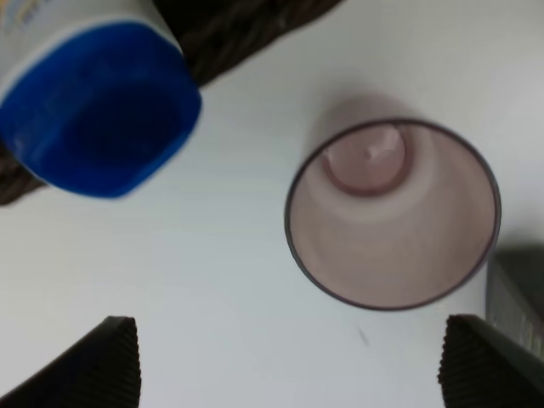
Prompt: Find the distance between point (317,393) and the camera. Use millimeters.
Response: around 311 mm

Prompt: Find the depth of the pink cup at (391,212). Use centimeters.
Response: around 26.9 cm

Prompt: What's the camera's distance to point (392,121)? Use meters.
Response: around 0.253 m

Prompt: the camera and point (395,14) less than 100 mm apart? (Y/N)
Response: N

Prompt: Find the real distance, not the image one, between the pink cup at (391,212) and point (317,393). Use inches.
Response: around 4.8 in

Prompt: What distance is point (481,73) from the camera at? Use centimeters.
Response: around 24.4 cm

